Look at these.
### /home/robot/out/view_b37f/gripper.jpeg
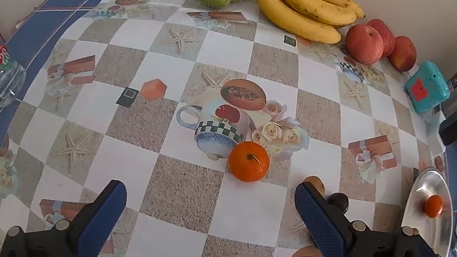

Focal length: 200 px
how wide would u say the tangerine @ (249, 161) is Maybe 37 millimetres.
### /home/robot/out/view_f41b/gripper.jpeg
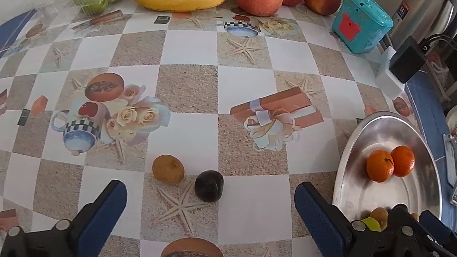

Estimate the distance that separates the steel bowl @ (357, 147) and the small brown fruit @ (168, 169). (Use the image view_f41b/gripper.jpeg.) My estimate is 199 millimetres.
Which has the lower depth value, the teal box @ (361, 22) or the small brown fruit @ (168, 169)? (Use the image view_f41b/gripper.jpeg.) the small brown fruit
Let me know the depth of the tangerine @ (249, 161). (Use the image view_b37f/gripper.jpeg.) Around 172 millimetres.
